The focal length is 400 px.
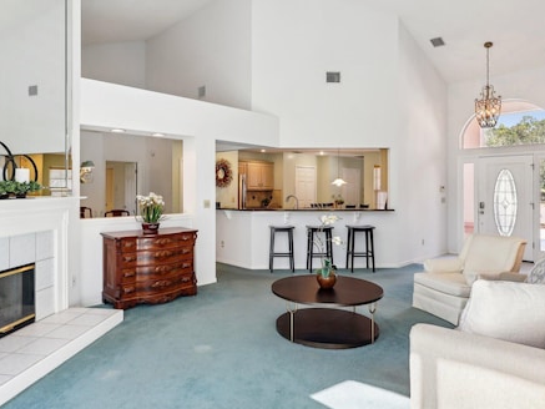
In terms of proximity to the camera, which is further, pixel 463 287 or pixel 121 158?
pixel 121 158

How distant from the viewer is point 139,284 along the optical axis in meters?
4.57

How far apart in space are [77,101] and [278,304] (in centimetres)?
319

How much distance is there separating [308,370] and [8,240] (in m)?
2.73

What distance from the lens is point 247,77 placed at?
253 inches

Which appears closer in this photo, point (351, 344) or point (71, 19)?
point (351, 344)

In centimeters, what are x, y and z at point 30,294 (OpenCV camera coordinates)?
(-225, 84, 369)

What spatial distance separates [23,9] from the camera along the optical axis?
366 centimetres

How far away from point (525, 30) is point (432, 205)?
3.21m

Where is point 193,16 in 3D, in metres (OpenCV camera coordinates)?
(-1.47, -3.50, 7.30)

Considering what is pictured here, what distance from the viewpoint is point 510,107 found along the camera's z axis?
24.9 ft

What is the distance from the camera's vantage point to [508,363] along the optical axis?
186 cm

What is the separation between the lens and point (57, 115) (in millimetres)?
4069

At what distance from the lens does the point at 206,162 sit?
5.66 m

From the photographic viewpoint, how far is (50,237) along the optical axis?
391cm

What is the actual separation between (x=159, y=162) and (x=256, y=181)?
2.39m

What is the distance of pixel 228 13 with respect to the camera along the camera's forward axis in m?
6.64

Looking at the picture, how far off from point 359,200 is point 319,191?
2.58ft

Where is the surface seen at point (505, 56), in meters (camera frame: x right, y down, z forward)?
(3.94, -2.51, 6.91)

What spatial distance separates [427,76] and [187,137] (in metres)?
4.75

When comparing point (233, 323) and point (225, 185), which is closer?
point (233, 323)

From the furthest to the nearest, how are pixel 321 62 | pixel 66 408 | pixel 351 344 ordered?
pixel 321 62
pixel 351 344
pixel 66 408

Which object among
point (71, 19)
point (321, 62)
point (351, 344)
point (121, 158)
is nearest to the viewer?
point (351, 344)
